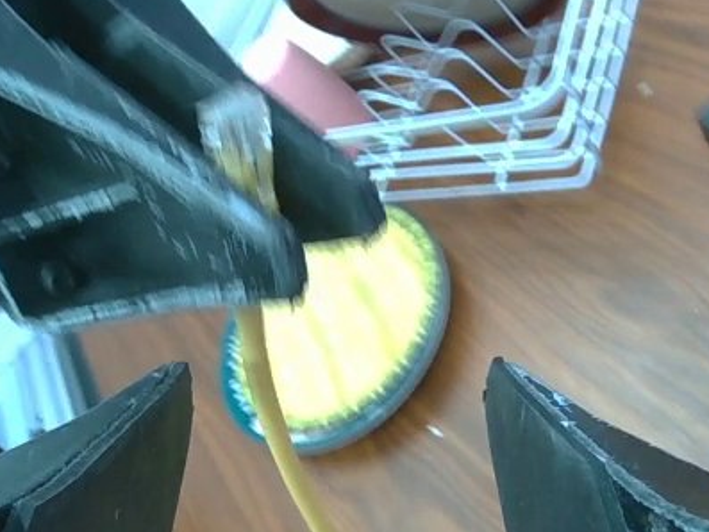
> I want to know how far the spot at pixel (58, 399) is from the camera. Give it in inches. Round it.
28 inches.
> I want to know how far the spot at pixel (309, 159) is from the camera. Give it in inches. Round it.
5 inches.
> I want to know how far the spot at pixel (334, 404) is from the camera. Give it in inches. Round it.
18 inches.
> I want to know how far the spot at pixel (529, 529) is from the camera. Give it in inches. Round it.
4 inches.
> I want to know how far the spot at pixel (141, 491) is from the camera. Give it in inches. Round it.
4 inches.
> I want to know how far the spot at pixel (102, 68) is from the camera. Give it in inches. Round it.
6 inches.
